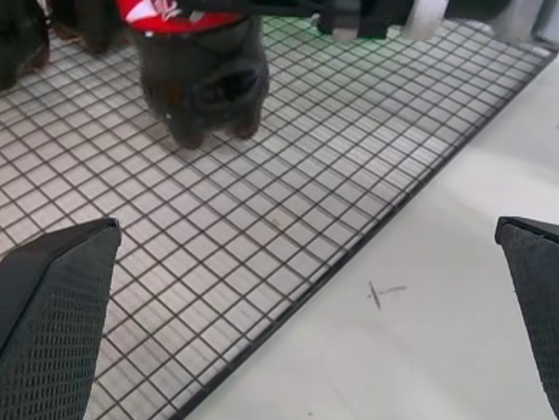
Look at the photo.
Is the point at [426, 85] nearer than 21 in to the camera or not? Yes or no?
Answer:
yes
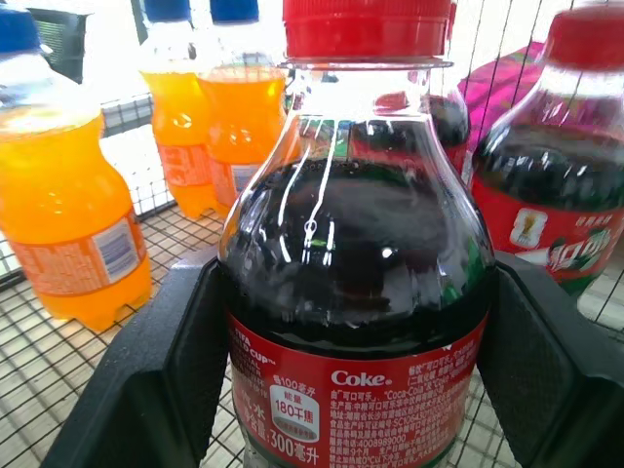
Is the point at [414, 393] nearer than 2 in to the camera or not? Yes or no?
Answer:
no
